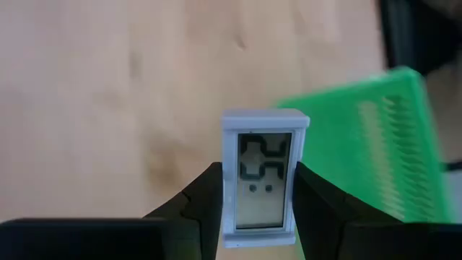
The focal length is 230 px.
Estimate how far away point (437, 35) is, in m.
0.251
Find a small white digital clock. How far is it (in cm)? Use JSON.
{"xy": [263, 173], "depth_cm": 10.0}
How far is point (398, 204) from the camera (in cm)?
20.7
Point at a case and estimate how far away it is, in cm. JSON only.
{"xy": [227, 195], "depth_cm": 10.0}
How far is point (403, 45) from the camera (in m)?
0.239
